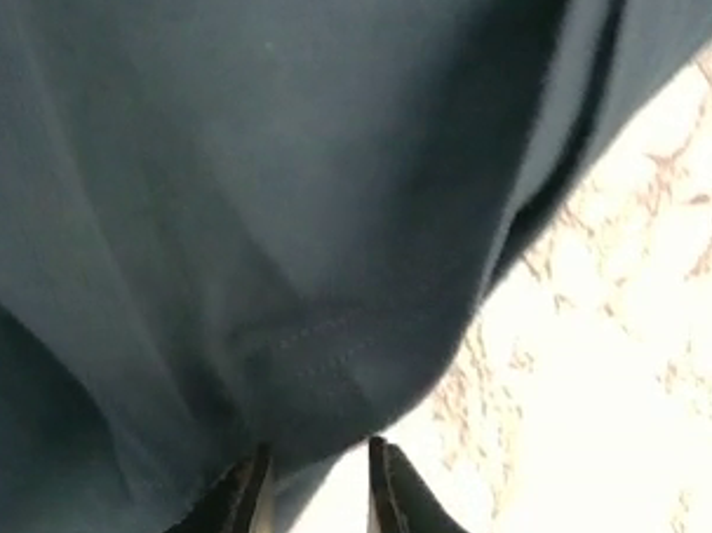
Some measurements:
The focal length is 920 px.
Along the camera's viewing axis, the cloth located at (149, 135) is 13.3 centimetres out.
By my estimate, pixel (71, 179) is 11.5 centimetres from the camera.
The z-distance from the camera to pixel (341, 524) is 18.0 centimetres.
The camera is separated from pixel (52, 421) by 12.9 centimetres.
From where the picture was taken, pixel (125, 531) is about 13.9 centimetres away.
The scene depth at pixel (99, 517) is 13.5 centimetres.
Taking depth into account, pixel (673, 189) and the cloth located at (149, 135) are 13.4 centimetres apart.
In this image, the depth of pixel (205, 459) is roughly 14.2 centimetres.
